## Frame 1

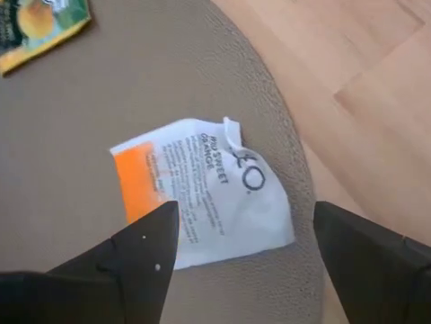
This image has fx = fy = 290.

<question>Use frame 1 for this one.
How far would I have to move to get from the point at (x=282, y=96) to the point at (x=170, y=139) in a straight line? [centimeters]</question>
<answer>roughly 5.5 centimeters</answer>
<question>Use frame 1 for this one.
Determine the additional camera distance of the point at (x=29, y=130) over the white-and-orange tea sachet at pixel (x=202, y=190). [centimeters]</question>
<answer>roughly 4.7 centimeters</answer>
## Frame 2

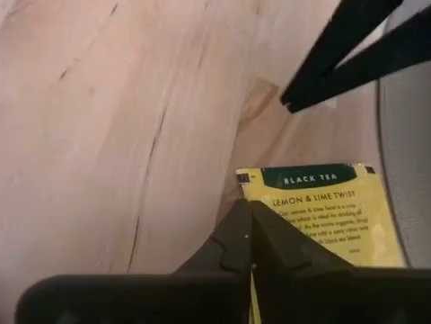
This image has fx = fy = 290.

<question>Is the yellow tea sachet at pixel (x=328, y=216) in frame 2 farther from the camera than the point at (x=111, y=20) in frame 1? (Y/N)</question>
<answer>N</answer>
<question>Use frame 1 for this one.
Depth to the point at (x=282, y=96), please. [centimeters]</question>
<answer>roughly 13.4 centimeters</answer>
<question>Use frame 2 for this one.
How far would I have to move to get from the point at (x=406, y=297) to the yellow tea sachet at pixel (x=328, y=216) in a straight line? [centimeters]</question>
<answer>roughly 7.4 centimeters</answer>
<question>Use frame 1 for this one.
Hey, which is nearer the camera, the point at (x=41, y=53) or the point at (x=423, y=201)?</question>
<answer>the point at (x=423, y=201)</answer>
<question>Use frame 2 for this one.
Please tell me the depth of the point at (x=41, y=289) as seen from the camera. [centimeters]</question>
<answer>roughly 3.5 centimeters</answer>
